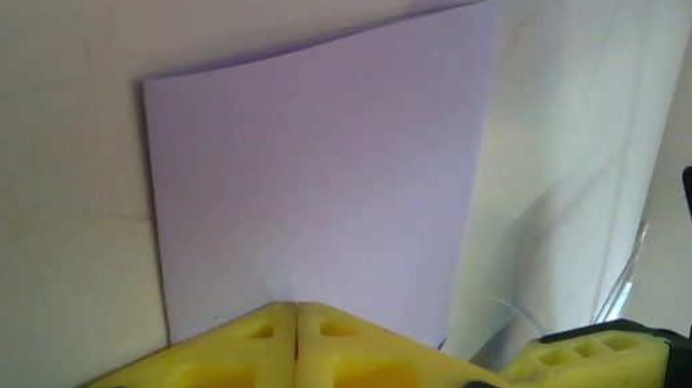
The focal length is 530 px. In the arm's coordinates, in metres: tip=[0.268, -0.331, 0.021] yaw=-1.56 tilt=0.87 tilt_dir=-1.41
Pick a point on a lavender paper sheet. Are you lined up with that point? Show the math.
Lavender paper sheet: pixel (315, 176)
Where the gripper would land, going straight down: (280, 320)
Error right in the image ~ 0.009 m
Error up in the image ~ 0.026 m
Image right, in the arm's axes = (cos(yaw), sin(yaw)) = (cos(-1.56), sin(-1.56)) = (0.011, -1.000)
Image up, in the arm's axes = (-sin(yaw), cos(yaw)) = (1.000, 0.011)
Move = error right * image right + error up * image up = 0.009 * (0.011, -1.000) + 0.026 * (1.000, 0.011) = (0.026, -0.009) m
Target = tip + move = (0.268, -0.331) + (0.026, -0.009) = (0.294, -0.340) m
Distance to move = sqrt(0.026**2 + (-0.009)**2) = 0.028 m
Lined up (within 0.02 m)? 0.028 >= 0.02, so no
